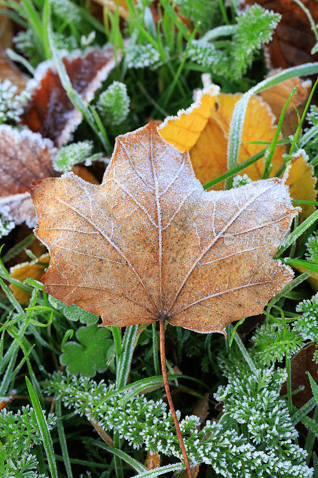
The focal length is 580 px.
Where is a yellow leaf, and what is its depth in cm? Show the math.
Position in the image: (217, 134)
Edges: (160, 132), (283, 146)
Apparent size = sqrt((283 - 160)^2 + (146 - 132)^2) = 124 px
Physical size ≈ 5.2 cm
Depth = focal length * physical size / apparent size = 580 * 5.2 / 124 = 24.3 cm
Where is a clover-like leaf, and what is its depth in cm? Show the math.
Position in the image: (87, 351)
Edges: (69, 372), (107, 328)
Apparent size = sqrt((107 - 69)^2 + (372 - 328)^2) = 58 px
Physical size ≈ 2.3 cm
Depth = focal length * physical size / apparent size = 580 * 2.3 / 58 = 23.0 cm
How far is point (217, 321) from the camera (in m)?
0.203
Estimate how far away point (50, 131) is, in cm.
28.1
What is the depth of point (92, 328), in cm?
23.6
